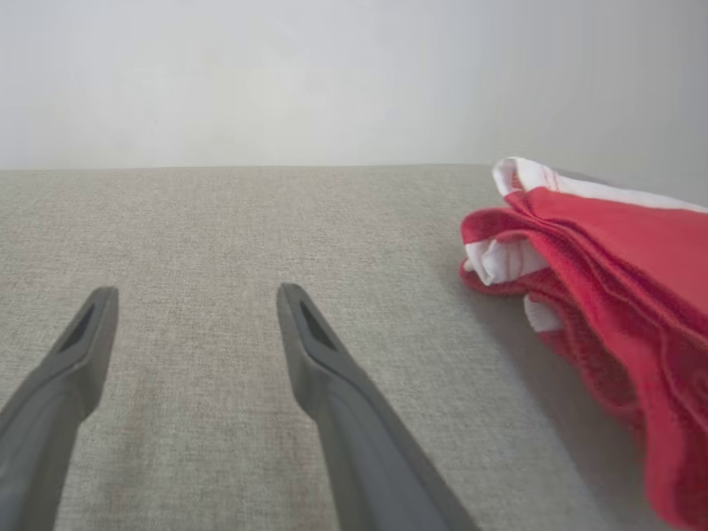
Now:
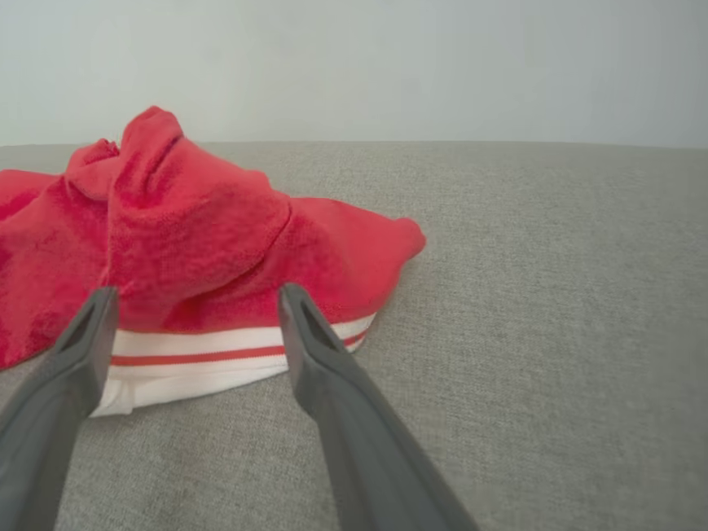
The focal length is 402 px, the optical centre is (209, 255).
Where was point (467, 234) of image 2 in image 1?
[107, 259]
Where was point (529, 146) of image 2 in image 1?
[216, 170]
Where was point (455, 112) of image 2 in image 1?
[192, 139]
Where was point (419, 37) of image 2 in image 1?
[148, 71]
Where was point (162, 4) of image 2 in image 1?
out of view
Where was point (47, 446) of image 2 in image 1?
on the gripper
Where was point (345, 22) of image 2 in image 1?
[79, 54]
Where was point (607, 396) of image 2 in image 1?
[150, 400]
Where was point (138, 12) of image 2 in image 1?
out of view
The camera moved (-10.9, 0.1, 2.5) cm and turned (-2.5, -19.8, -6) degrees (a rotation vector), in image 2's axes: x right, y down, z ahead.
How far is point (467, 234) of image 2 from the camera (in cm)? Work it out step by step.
Same point in image 1: (107, 259)
Lens distortion: small
Without the rotation = (107, 259) rotated by (2.5, 19.8, 6) degrees = (249, 238)
Disparity in x = 249 - 467 = -218 px
Pixels from centre = 249 - 209 = 40 px
Depth = (focal length · move right - pixels from centre · move ahead) / disparity = (402 · (-10.9) - 40 · 2.5) / (-218) = (-4381.8 - 100) / (-218) = -4481.8 / (-218) = 20.6 cm
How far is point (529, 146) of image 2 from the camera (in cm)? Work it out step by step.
Same point in image 1: (216, 170)
Lens distortion: too large to triangulate
Depth ≈ 29.0 cm
